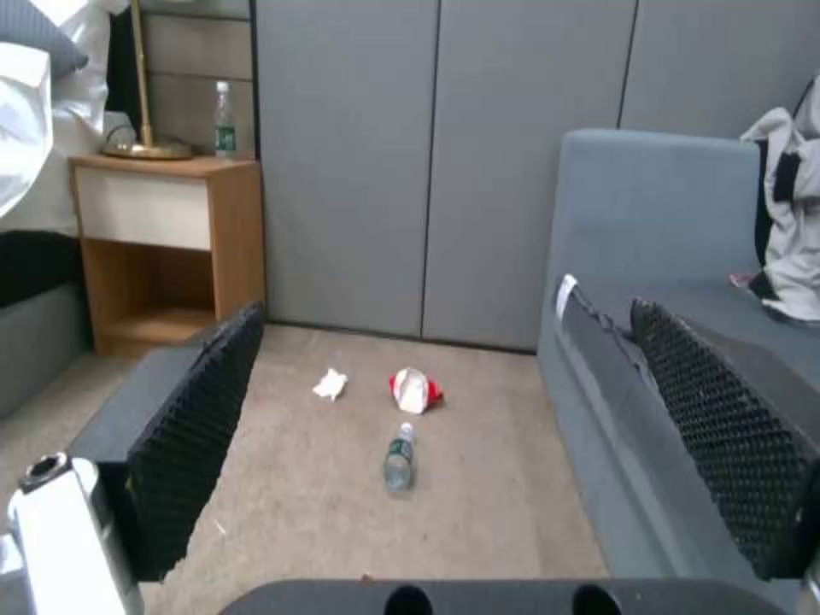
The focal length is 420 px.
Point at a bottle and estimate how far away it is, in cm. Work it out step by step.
Pixel: (400, 453)
Opposite edges: (397, 491), (401, 425)
Size in pixels = sqrt((401 - 397)**2 + (491 - 425)**2) = 66 px
Real size ~ 13.7 cm
Distance from the camera = focal length * real size / size in pixels = 420 * 13.7 / 66 = 87.2 cm
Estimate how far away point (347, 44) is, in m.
1.20
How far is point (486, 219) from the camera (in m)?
1.28
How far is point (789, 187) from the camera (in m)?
0.93
